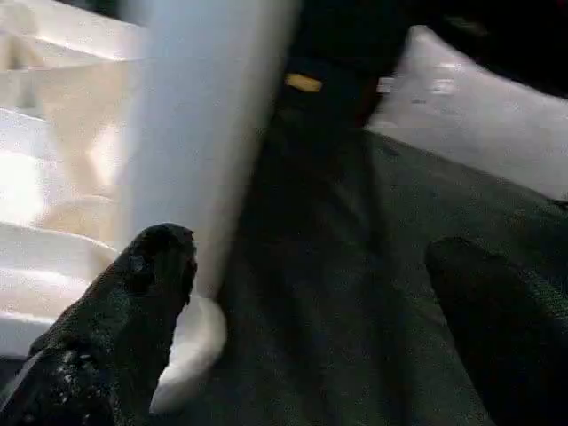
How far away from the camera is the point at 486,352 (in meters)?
0.07

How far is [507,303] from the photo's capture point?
0.07 meters

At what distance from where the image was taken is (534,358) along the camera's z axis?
0.06 m

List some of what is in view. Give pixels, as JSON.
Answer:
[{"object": "leg", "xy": [208, 132]}]

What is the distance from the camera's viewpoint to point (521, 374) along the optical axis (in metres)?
0.07
